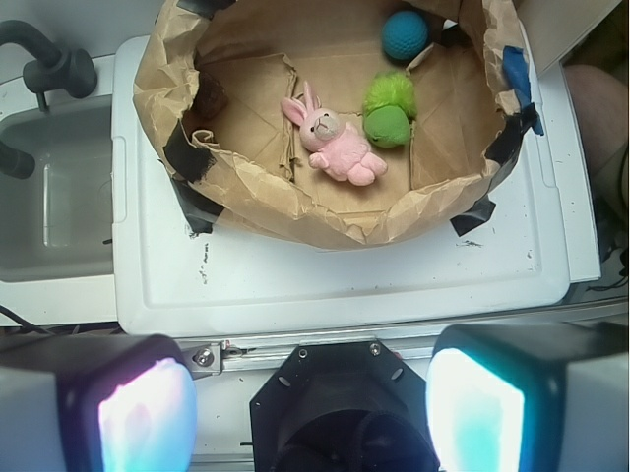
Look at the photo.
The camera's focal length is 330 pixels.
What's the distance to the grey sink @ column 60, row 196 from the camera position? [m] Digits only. 0.39
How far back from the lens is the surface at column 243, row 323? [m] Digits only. 0.29
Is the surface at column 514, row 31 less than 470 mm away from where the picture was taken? yes
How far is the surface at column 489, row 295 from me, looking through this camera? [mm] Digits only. 284
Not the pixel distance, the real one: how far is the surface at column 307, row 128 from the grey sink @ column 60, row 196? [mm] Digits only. 329
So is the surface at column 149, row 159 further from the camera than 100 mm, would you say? yes
